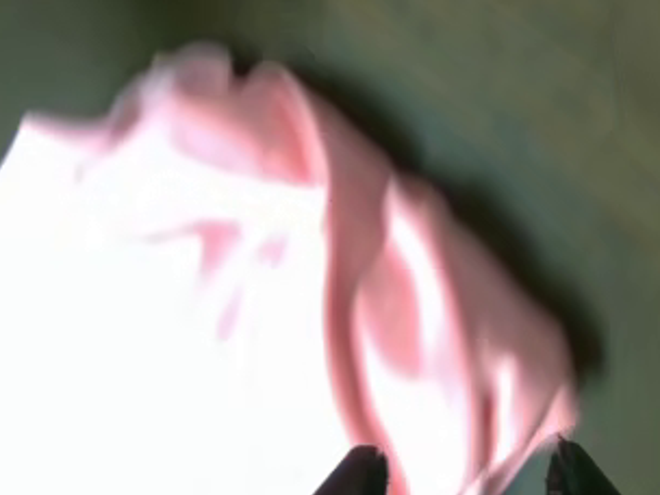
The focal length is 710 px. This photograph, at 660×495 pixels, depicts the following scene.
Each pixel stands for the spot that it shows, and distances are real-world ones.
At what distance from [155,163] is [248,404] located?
8.5 cm

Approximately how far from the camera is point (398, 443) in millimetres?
228

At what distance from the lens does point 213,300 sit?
24.7 centimetres

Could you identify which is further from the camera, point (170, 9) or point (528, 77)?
point (170, 9)

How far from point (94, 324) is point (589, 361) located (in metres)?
0.174

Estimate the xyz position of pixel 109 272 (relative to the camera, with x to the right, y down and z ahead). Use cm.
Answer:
(-7.4, 0.9, 26.1)

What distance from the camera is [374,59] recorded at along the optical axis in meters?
0.243

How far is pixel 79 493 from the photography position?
28.9 centimetres

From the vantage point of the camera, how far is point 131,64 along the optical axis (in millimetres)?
274

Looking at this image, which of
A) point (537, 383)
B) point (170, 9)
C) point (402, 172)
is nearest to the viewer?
point (537, 383)

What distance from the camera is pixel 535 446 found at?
230mm

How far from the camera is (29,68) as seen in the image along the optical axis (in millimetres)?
288

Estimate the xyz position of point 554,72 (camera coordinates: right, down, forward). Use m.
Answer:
(0.074, -0.058, 0.223)

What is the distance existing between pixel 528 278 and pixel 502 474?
0.066 meters

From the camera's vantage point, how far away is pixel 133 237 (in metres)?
0.254

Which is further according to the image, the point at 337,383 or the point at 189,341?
the point at 189,341

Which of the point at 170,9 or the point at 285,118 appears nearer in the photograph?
the point at 285,118

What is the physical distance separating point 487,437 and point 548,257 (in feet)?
0.206

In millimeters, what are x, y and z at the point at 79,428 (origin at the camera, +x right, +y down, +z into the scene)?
(-90, 67, 283)

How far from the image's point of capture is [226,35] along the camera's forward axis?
26.0 cm

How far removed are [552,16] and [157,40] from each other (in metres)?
0.142

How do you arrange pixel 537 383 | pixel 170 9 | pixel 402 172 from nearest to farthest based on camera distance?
pixel 537 383 < pixel 402 172 < pixel 170 9

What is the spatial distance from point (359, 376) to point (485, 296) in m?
0.048
